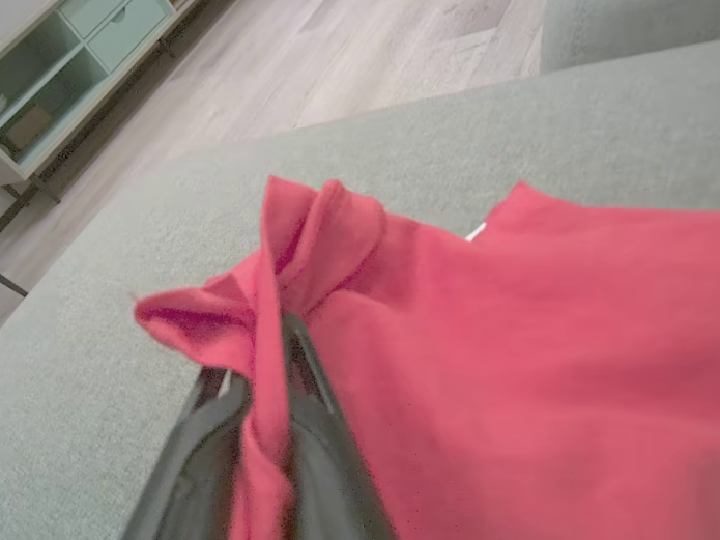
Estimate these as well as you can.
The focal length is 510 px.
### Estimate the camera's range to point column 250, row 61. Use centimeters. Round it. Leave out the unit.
172

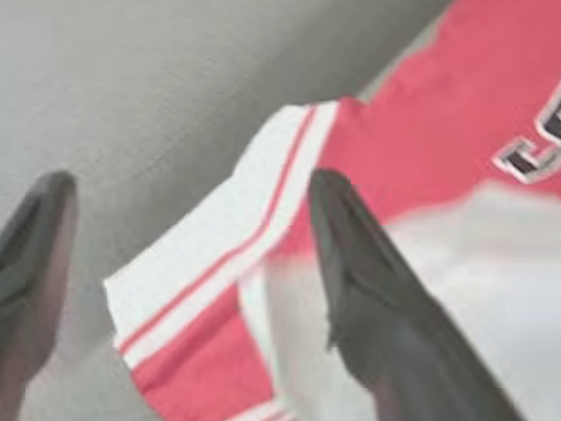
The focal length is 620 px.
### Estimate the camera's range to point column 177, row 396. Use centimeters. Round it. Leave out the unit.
22

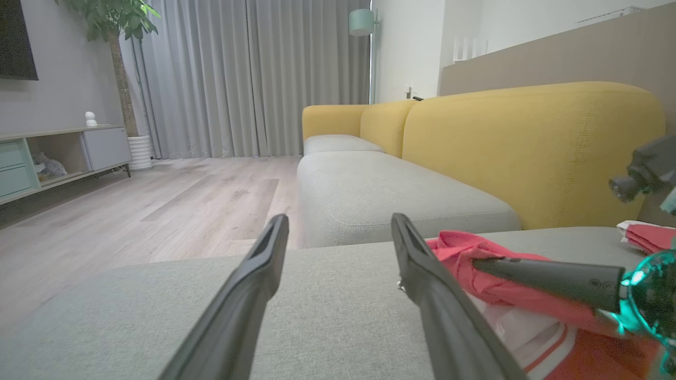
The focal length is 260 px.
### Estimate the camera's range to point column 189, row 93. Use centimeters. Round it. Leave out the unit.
320

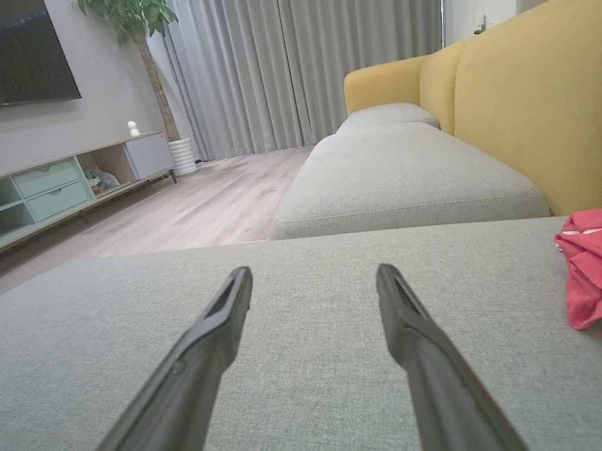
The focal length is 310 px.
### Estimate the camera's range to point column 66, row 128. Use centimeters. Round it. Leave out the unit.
243

